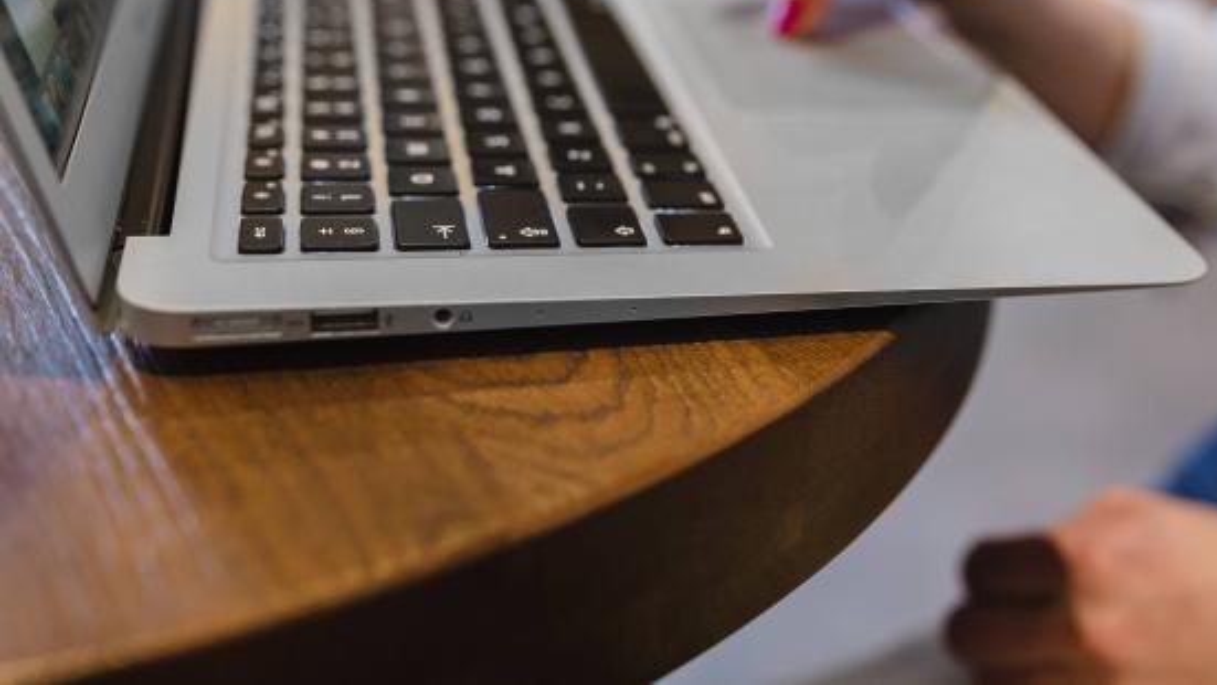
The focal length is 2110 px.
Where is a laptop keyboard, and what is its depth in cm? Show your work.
Position in the image: (458, 127)
Edges: (255, 78), (701, 166)
Size in the image = sqrt((701 - 255)^2 + (166 - 78)^2) = 455 px
Real size ≈ 11.3 cm
Distance from the camera = focal length * real size / size in the image = 2110 * 11.3 / 455 = 52.4 cm
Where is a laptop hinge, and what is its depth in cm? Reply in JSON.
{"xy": [164, 104], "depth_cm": 53.9}
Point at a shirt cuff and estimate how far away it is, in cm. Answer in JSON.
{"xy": [1191, 109], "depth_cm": 74.8}
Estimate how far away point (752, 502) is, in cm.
45.6
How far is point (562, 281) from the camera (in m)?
0.470
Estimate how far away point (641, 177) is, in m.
0.514
